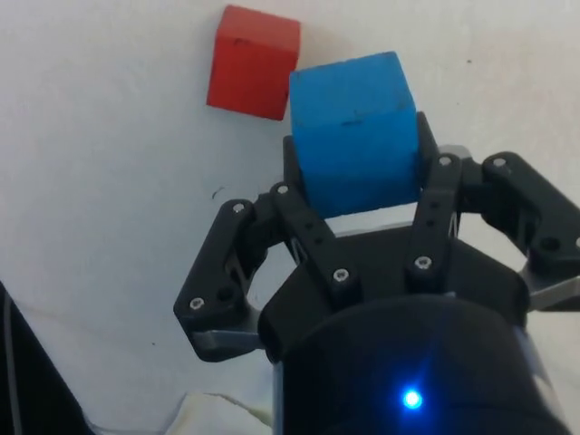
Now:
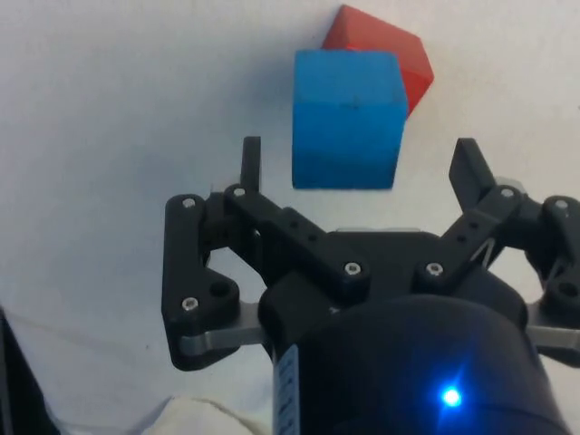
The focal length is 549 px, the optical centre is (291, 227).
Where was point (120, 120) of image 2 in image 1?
[77, 134]
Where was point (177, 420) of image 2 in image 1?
[194, 416]
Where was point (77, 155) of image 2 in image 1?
[50, 169]
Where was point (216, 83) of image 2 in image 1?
[144, 90]
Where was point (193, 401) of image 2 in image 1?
[205, 395]
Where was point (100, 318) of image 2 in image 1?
[105, 319]
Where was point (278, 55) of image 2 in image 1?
[188, 57]
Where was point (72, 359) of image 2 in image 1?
[91, 362]
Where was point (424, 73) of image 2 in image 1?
[289, 48]
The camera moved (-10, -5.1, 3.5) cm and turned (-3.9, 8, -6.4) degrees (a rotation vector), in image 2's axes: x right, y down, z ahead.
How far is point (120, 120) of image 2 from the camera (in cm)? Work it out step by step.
Match in image 1: (77, 134)
Lens distortion: small
With the camera's turn undone = (77, 134) rotated by (3.9, -8, 6.4) degrees = (-6, 57)
Disparity in x = -6 - 120 = -126 px
Pixels from centre = -6 - 291 = -297 px
Depth = (focal length × move right - pixels from centre × move ahead) / disparity = (549 × (-10) - (-297) × 3.5) / (-126) = (-5490 - (-1039.5)) / (-126) = -4450.5 / (-126) = 35.3 cm
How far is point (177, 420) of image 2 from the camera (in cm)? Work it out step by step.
Match in image 1: (194, 416)
Lens distortion: small
With the camera's turn undone = (194, 416) rotated by (3.9, -8, 6.4) degrees = (96, 365)
Disparity in x = 96 - 177 = -81 px
Pixels from centre = 96 - 291 = -195 px
Depth = (focal length × move right - pixels from centre × move ahead) / disparity = (549 × (-10) - (-195) × 3.5) / (-81) = (-5490 - (-682.5)) / (-81) = -4807.5 / (-81) = 59.4 cm
